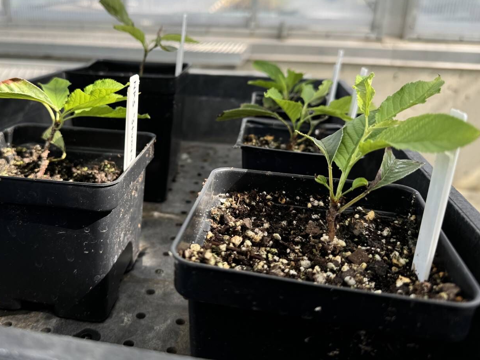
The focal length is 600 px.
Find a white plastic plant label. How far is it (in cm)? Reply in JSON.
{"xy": [435, 208], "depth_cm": 24.4}
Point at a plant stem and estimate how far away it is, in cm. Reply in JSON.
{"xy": [46, 150], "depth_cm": 34.8}
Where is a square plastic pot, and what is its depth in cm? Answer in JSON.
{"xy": [48, 225], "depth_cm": 30.2}
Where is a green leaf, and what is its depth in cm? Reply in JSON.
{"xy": [429, 133], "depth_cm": 23.3}
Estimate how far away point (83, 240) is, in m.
0.302
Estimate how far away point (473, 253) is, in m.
0.256
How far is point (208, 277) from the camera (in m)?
0.231
